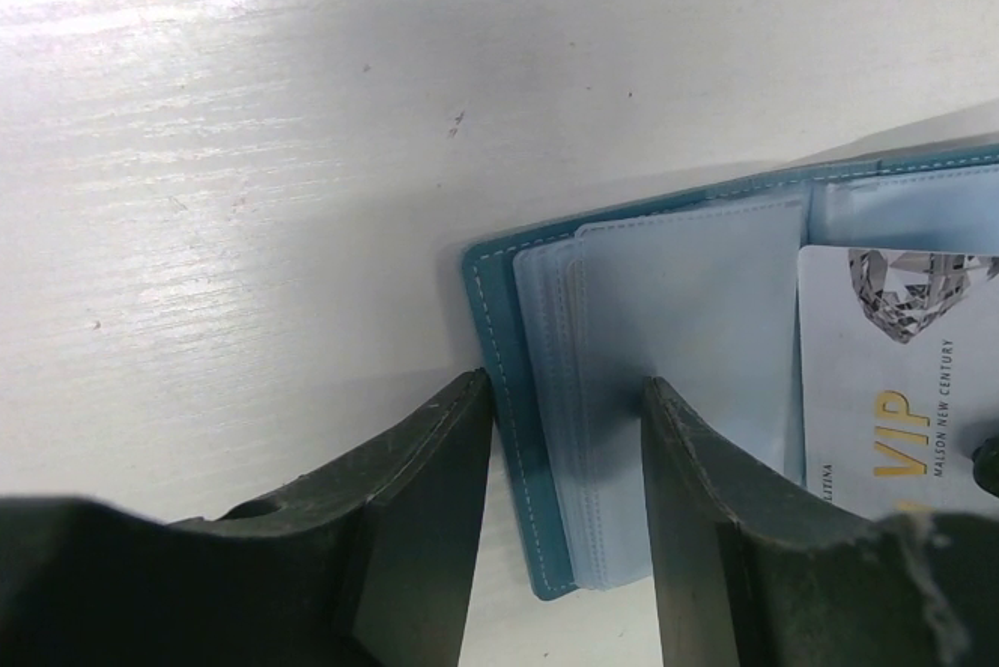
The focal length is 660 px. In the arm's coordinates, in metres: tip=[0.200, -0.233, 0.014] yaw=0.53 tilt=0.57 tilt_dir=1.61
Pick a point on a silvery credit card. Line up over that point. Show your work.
Silvery credit card: pixel (936, 328)
Going straight down, the gripper lands at: (567, 385)
Error right in the image: about 0.078 m
Error up in the image: about 0.015 m
Image right, in the arm's axes = (cos(yaw), sin(yaw)) = (cos(0.53), sin(0.53)) = (0.863, 0.506)
Image up, in the arm's axes = (-sin(yaw), cos(yaw)) = (-0.506, 0.863)
Move = error right * image right + error up * image up = 0.078 * (0.863, 0.506) + 0.015 * (-0.506, 0.863) = (0.060, 0.052) m
Target = tip + move = (0.200, -0.233) + (0.060, 0.052) = (0.260, -0.181) m
Length of the move = sqrt(0.060^2 + 0.052^2) = 0.079 m
Already lined up (within 0.02 m)? 0.079 >= 0.02, so no
